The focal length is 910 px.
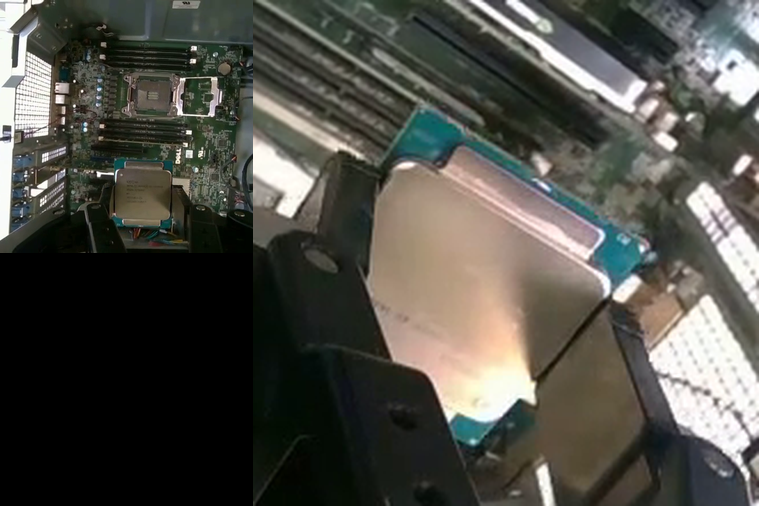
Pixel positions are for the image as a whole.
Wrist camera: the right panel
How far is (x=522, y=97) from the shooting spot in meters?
0.349

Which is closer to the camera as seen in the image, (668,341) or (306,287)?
(306,287)

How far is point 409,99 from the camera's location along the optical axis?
0.342m

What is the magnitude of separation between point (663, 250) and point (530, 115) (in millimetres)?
82

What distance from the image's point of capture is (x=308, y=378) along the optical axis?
0.294ft

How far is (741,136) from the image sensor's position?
355 millimetres

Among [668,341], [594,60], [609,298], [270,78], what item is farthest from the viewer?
[668,341]

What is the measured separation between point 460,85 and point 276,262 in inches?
9.68

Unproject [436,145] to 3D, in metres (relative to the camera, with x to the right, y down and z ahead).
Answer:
(-0.011, -0.016, 0.140)

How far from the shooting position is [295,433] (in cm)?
8.8

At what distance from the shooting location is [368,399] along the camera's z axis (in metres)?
0.085

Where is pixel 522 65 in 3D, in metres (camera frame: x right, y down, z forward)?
(0.005, -0.070, 0.344)

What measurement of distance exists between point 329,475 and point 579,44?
0.213m

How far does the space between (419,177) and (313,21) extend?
208mm

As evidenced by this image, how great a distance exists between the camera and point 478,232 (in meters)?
0.142

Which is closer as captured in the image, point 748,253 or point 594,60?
point 594,60

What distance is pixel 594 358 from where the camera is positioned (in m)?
0.142
